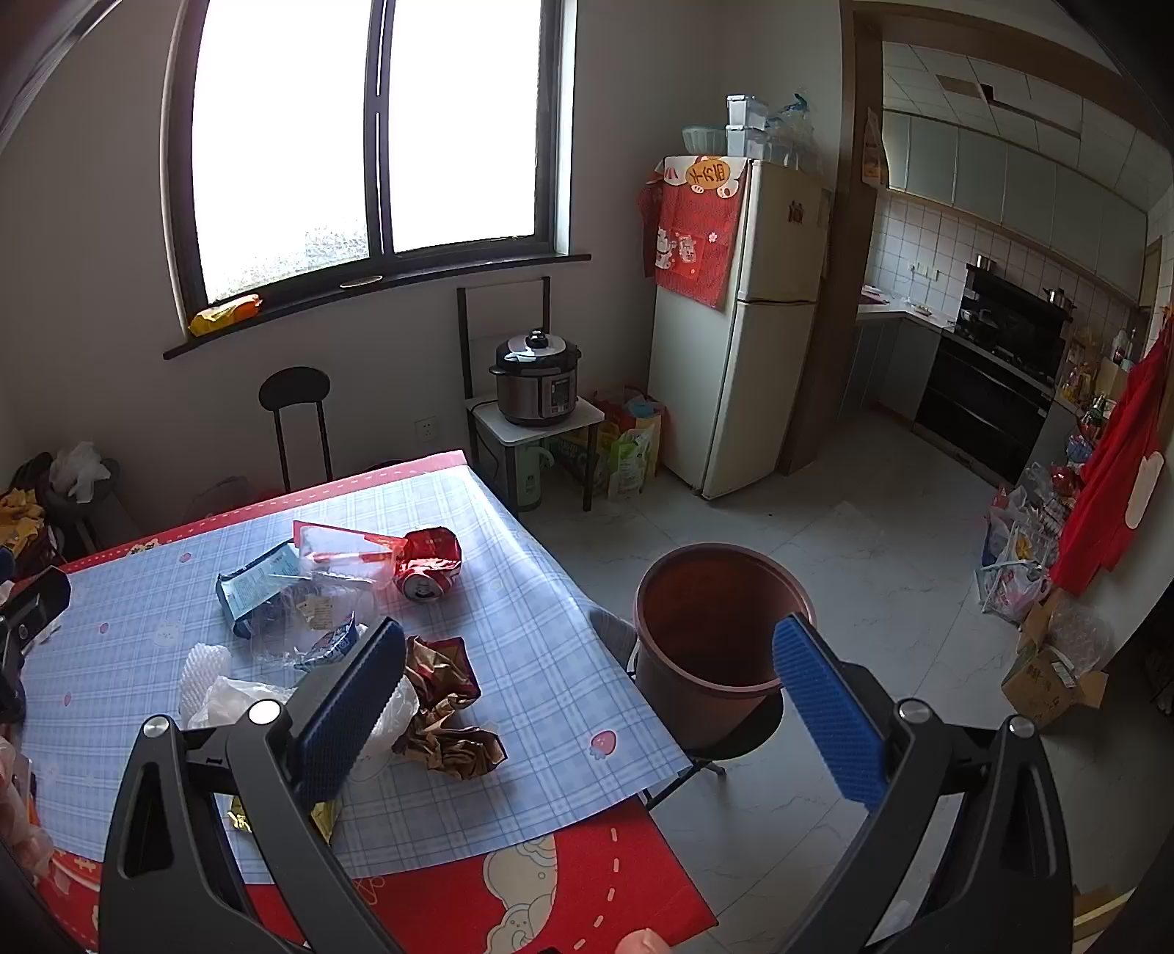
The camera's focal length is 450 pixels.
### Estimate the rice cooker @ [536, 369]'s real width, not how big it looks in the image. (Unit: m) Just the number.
0.266

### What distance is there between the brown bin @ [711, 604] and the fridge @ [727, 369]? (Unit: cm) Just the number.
107.2

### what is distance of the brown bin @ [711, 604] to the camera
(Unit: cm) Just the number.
70.1

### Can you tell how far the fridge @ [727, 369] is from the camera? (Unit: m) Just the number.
1.525

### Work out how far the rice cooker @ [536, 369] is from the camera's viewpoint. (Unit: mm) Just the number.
1341

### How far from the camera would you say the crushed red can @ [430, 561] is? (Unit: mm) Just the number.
544

